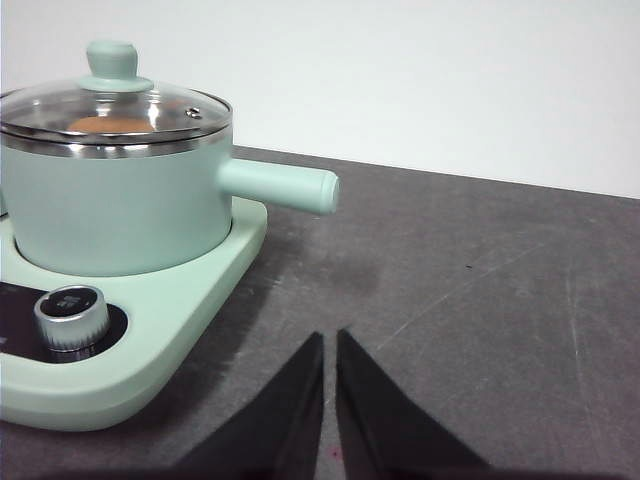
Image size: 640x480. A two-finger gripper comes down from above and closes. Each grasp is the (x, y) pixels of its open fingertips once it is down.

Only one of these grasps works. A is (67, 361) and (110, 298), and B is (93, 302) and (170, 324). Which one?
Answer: A

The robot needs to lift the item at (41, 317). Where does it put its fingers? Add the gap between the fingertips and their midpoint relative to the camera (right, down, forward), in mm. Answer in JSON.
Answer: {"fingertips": [[14, 340], [129, 313]], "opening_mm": 55, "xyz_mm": [-136, 47, 243]}

